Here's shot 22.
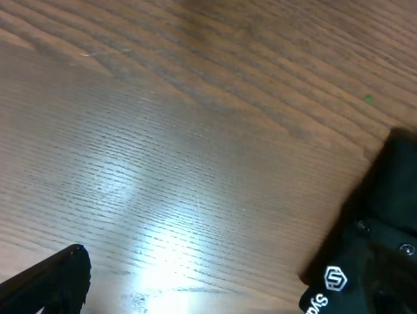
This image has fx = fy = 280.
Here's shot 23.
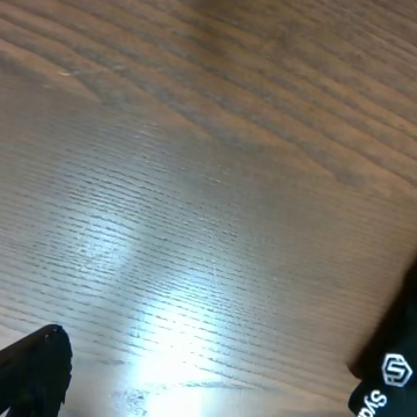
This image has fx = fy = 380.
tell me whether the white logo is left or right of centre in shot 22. right
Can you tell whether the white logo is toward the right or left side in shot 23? right
